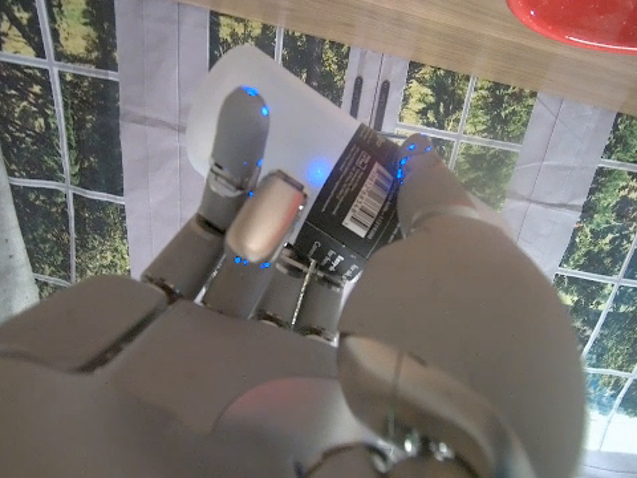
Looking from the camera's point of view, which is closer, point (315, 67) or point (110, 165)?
point (315, 67)

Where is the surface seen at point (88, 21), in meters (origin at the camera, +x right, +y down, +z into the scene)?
(-0.376, -0.327, 0.493)

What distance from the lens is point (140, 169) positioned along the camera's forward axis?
557mm

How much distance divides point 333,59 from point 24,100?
548 millimetres

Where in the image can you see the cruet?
(285, 133)

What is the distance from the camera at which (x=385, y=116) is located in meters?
0.525

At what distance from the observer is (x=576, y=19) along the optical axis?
181 millimetres

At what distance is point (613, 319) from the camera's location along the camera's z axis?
630 mm

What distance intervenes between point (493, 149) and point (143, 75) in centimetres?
62.1

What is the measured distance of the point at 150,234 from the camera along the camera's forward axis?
59.4cm

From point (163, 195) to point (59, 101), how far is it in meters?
0.223

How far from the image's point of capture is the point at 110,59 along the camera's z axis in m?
0.507

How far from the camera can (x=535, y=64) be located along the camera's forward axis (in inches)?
15.76

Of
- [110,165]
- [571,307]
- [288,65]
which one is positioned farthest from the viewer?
[571,307]

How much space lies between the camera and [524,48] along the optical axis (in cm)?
36.4

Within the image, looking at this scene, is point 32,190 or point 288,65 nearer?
point 288,65

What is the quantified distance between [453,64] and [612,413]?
82.2 cm

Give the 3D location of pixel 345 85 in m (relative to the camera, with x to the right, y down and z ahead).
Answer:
(0.046, -0.239, 0.512)
